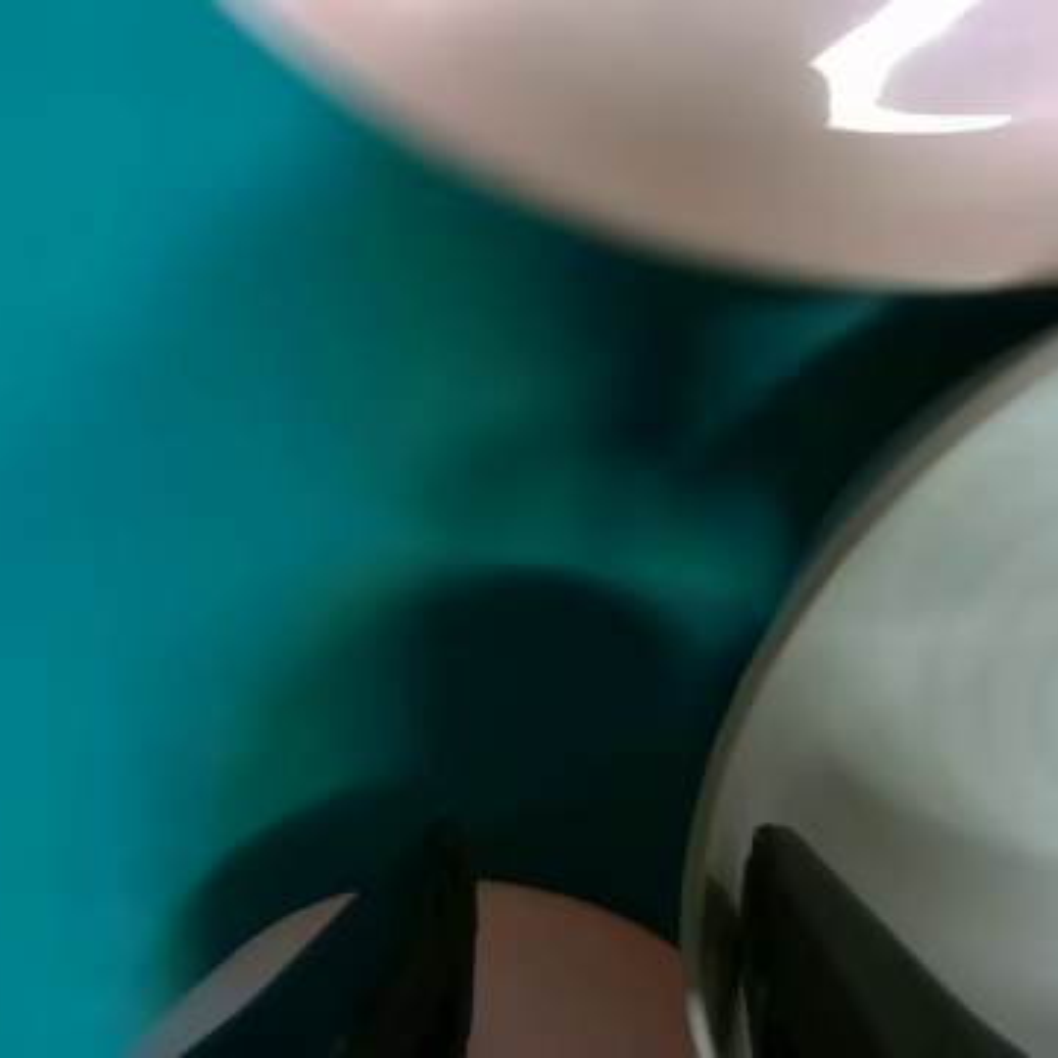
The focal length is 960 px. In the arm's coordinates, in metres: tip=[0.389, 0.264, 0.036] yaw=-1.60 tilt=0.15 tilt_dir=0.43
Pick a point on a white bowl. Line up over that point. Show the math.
White bowl: pixel (841, 142)
Going straight down, the gripper lands at: (620, 704)
Offset right in the image ~ 0.023 m
Offset up in the image ~ 0.071 m
Image right, in the arm's axes = (cos(yaw), sin(yaw)) = (cos(-1.60), sin(-1.60)) = (-0.029, -1.000)
Image up, in the arm's axes = (-sin(yaw), cos(yaw)) = (1.000, -0.029)
Move = offset right * image right + offset up * image up = 0.023 * (-0.029, -1.000) + 0.071 * (1.000, -0.029) = (0.070, -0.025) m
Goal = tip + move = (0.389, 0.264) + (0.070, -0.025) = (0.459, 0.239) m
Distance to move = sqrt(0.070**2 + (-0.025)**2) = 0.074 m
Lined up before moving (within 0.02 m)? 0.074 >= 0.02, so no
